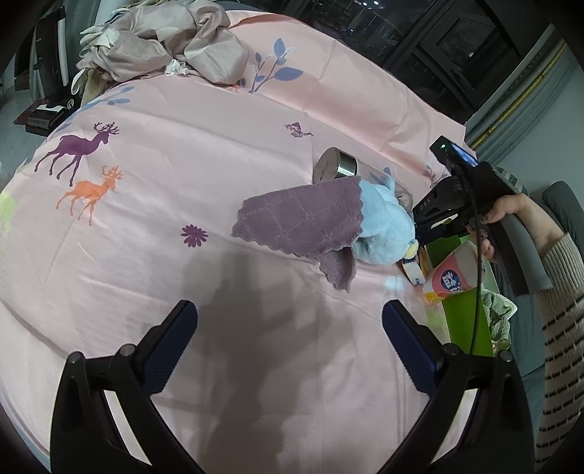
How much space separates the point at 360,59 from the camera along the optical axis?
0.418m

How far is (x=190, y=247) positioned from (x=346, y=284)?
153mm

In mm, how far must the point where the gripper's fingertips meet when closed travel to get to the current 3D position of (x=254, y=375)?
80

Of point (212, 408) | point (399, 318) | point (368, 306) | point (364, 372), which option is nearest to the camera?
point (399, 318)

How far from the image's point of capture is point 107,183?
0.162 metres

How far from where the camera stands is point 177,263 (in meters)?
0.168

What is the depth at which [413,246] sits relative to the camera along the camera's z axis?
0.224 metres

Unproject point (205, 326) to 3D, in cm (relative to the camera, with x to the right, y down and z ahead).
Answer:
(-6.7, 6.7, 15.4)

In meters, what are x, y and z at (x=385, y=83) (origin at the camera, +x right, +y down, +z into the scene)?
(0.243, -0.409, 0.447)

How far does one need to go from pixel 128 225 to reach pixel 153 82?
30.7 centimetres

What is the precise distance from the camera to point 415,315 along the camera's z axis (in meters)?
0.267

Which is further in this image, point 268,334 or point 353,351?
point 353,351

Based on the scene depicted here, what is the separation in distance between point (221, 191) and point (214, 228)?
4.9cm

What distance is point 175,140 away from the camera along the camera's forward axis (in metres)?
0.231

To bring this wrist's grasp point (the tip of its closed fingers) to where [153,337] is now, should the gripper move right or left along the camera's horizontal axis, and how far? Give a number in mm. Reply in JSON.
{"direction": "left", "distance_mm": 55}

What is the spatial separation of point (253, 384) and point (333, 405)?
77mm

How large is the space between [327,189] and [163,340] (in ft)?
0.721

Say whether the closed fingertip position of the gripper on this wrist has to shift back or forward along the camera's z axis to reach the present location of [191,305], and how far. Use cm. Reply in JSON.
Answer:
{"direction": "back", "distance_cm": 3.0}

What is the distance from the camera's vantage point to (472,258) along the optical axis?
0.221 metres

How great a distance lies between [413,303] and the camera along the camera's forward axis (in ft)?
0.912

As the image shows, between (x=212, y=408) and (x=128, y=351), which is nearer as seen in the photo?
(x=128, y=351)

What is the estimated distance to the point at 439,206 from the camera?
213 mm

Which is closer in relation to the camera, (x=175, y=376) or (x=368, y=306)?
(x=175, y=376)

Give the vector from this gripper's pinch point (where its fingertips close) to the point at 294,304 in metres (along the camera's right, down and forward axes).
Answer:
(0.001, 0.025, 0.068)

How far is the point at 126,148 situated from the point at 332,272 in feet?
0.910

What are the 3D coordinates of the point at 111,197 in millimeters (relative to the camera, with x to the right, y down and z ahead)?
(-174, -40, 160)

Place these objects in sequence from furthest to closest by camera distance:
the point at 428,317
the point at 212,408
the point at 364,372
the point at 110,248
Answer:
the point at 428,317
the point at 364,372
the point at 110,248
the point at 212,408
